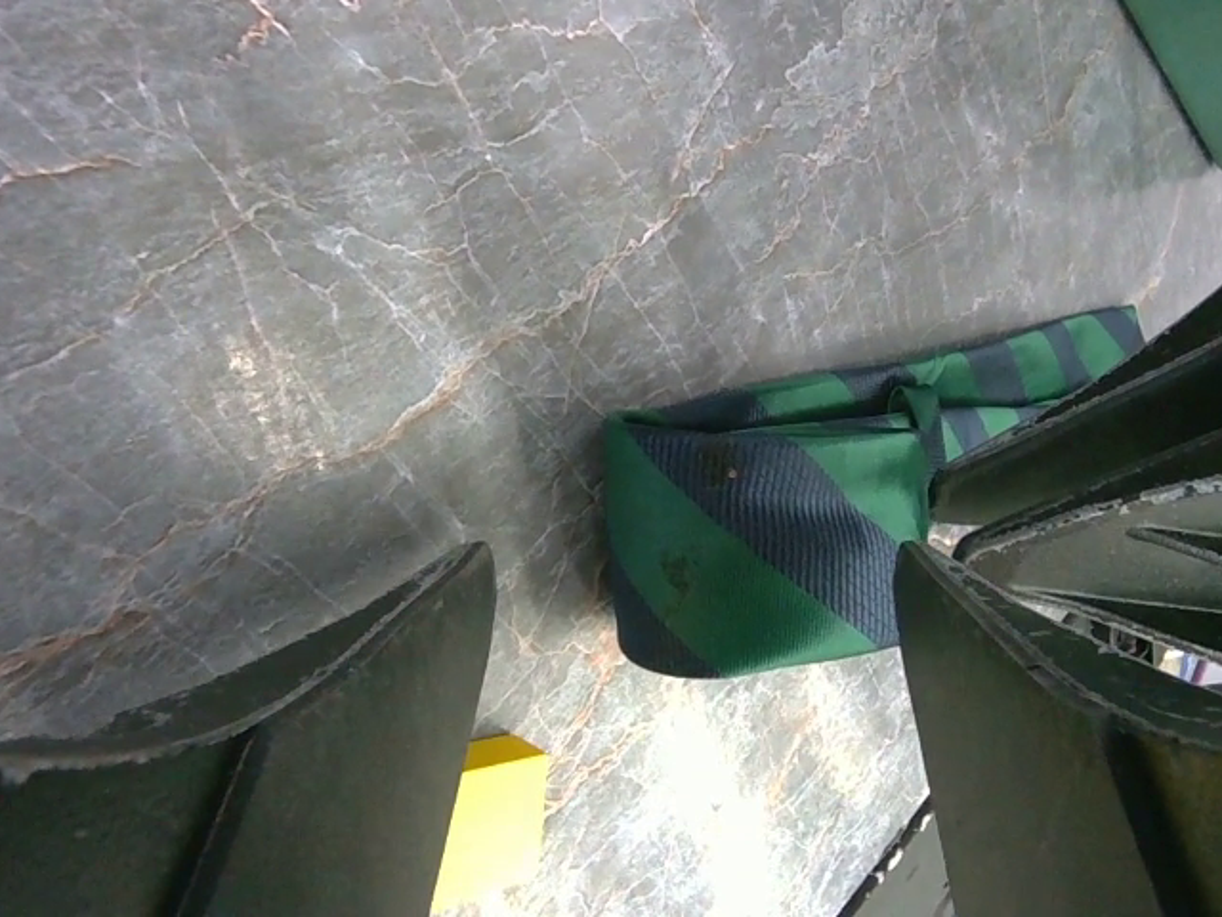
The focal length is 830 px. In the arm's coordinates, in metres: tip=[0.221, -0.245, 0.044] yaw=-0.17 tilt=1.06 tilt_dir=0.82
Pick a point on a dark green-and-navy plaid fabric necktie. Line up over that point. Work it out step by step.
Dark green-and-navy plaid fabric necktie: at (766, 476)
Spot straight below the gripper: (664, 558)
Gap right in the picture ≈ 0.014 m
Gap up in the picture ≈ 0.016 m
Picture right, in the arm's axes = (cos(yaw), sin(yaw)) = (cos(-0.17), sin(-0.17)) = (0.986, -0.169)
Picture up, in the arm's axes = (-sin(yaw), cos(yaw)) = (0.169, 0.986)
Move = gap right × picture right + gap up × picture up = 0.014 × (0.986, -0.169) + 0.016 × (0.169, 0.986) = (0.017, 0.013) m
New position = tip + move = (0.221, -0.245) + (0.017, 0.013) = (0.238, -0.232) m
Distance to move = √(0.017² + 0.013²) = 0.021 m
Lined up to begin with (within 0.02 m)? 0.021 ≥ 0.02, so no
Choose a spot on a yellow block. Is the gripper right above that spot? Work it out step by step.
Yellow block: at (497, 822)
Spot straight below the gripper: (664, 558)
Gap right in the picture ≈ -0.026 m
Gap up in the picture ≈ -0.049 m
Picture right, in the arm's axes = (cos(yaw), sin(yaw)) = (cos(-0.17), sin(-0.17)) = (0.986, -0.169)
Picture up, in the arm's axes = (-sin(yaw), cos(yaw)) = (0.169, 0.986)
Move = gap right × picture right + gap up × picture up = -0.026 × (0.986, -0.169) + (-0.049) × (0.169, 0.986) = (-0.034, -0.044) m
New position = tip + move = (0.221, -0.245) + (-0.034, -0.044) = (0.187, -0.289) m
Distance to move = √((-0.034)² + (-0.044)²) = 0.056 m
Lined up (within 0.02 m)? 0.056 ≥ 0.02, so no
